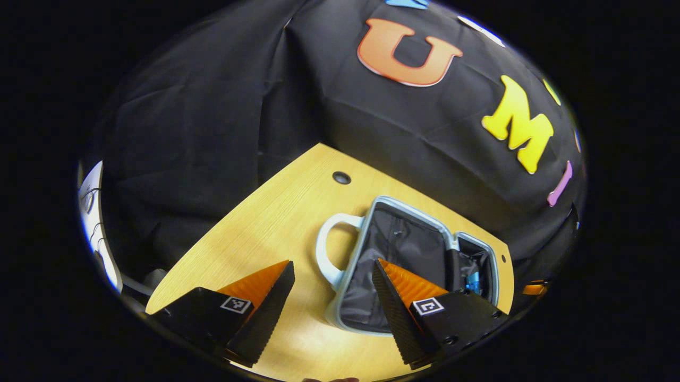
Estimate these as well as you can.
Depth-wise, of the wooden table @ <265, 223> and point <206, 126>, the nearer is the wooden table @ <265, 223>.
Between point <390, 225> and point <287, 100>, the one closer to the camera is point <390, 225>.
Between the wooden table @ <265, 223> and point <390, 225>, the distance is 23.8 centimetres.
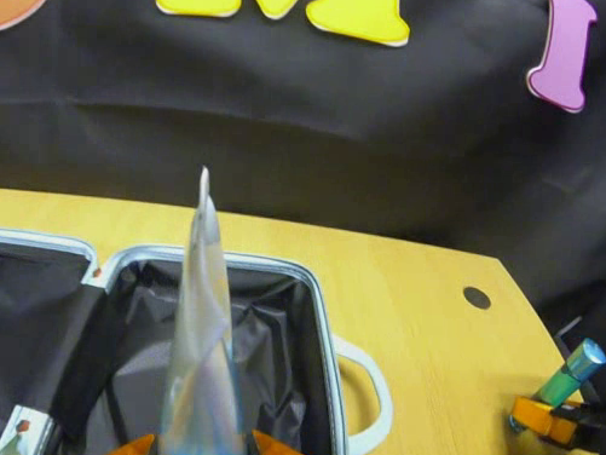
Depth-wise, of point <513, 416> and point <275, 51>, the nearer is point <513, 416>.
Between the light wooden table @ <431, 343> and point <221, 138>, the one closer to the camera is the light wooden table @ <431, 343>.
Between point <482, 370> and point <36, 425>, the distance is 50.1 centimetres.
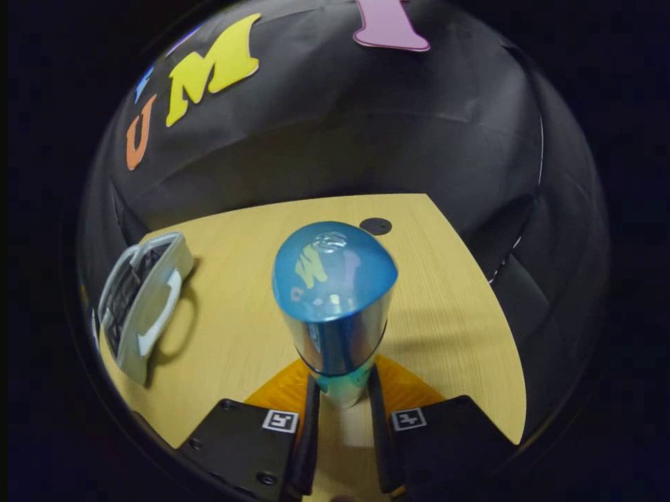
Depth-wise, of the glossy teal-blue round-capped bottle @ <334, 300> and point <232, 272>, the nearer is the glossy teal-blue round-capped bottle @ <334, 300>.
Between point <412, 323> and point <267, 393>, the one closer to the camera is point <267, 393>.
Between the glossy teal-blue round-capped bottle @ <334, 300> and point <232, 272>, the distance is 32.2 centimetres.
